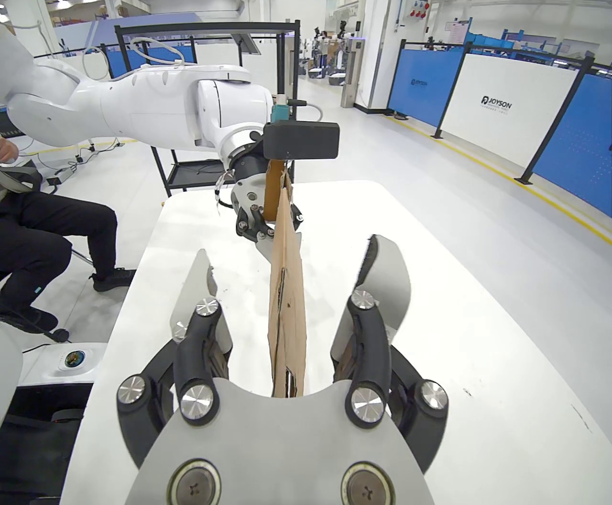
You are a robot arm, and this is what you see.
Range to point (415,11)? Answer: 105.0 in
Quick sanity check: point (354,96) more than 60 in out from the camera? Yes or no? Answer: Yes
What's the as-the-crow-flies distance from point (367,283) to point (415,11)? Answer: 168.3 in
